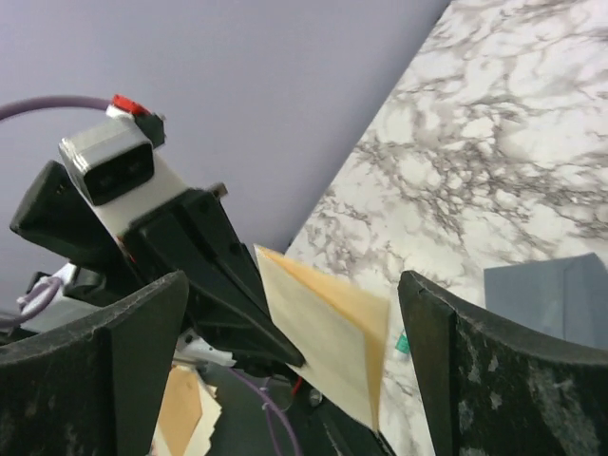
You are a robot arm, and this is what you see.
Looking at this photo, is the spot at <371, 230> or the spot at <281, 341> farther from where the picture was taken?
The spot at <371, 230>
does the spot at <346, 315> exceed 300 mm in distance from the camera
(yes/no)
No
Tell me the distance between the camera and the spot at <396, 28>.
808 mm
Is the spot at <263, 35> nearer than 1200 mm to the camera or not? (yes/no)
Yes
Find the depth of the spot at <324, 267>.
755 mm
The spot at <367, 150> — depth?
797 mm
